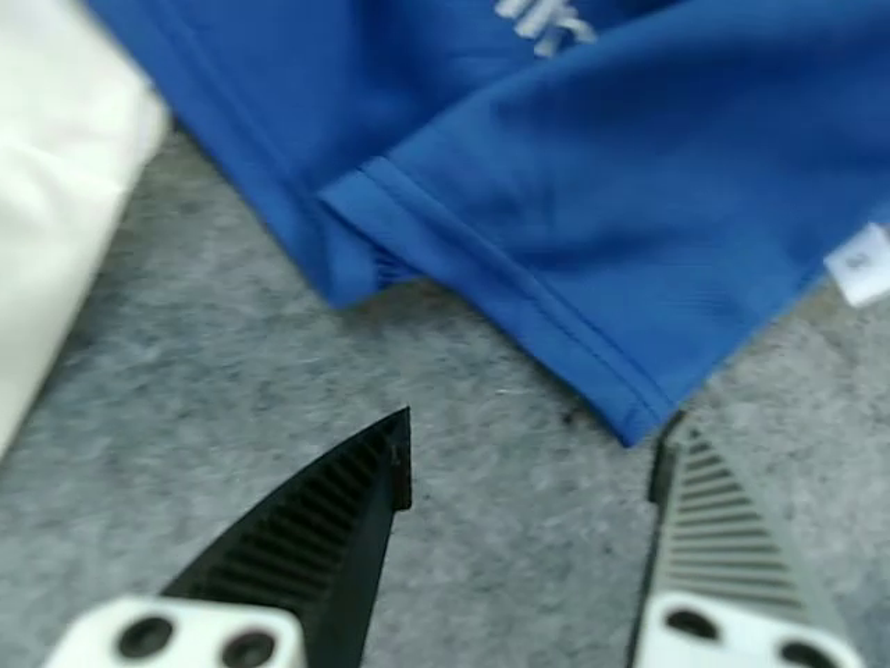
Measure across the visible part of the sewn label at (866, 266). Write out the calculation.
Physical size ≈ 1.9 cm
Endpoints: (850, 239), (883, 294)
Size in pixels = √((883 - 850)² + (294 - 239)²) = 64 px
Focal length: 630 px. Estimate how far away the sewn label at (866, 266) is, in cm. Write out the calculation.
Depth = focal length × physical size / size in pixels = 630 × 1.9 / 64 = 18.7 cm
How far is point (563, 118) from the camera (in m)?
0.148
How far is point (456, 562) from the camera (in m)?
0.175
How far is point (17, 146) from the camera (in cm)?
14.4
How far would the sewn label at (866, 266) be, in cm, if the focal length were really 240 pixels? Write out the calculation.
Depth = focal length × physical size / size in pixels = 240 × 1.9 / 64 = 7.1 cm
